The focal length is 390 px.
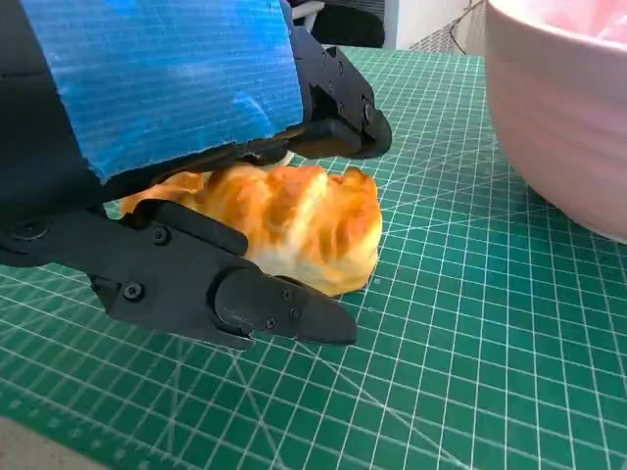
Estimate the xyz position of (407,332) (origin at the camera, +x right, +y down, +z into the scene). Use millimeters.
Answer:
(37, 37, 151)

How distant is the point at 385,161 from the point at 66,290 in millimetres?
189

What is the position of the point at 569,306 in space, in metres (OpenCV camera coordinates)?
(0.106, 0.029, 0.157)

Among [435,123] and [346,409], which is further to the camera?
[435,123]

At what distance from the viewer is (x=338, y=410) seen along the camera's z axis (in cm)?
12.9

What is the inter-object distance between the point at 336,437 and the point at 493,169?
0.185 m

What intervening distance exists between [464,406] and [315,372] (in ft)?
0.170

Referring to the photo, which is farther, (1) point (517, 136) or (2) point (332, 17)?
(2) point (332, 17)

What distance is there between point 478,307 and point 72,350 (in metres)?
0.163

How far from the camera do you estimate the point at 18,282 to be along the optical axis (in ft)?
0.578

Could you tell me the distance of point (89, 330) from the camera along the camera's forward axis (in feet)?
0.511

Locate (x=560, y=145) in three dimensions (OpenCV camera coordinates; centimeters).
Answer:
(9.4, -3.5, 14.3)

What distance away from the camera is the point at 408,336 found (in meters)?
0.149

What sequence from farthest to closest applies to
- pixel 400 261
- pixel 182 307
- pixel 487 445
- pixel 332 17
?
pixel 332 17 → pixel 400 261 → pixel 487 445 → pixel 182 307

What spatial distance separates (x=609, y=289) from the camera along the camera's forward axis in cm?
16.3

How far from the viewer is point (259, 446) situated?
12.1 cm

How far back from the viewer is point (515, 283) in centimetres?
16.8

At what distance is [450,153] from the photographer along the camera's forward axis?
0.250m

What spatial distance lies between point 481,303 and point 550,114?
0.077 m

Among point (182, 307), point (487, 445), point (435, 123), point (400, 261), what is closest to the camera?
point (182, 307)

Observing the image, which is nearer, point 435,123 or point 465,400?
point 465,400

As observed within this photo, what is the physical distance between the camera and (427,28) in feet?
4.164

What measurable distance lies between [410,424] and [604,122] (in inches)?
4.61
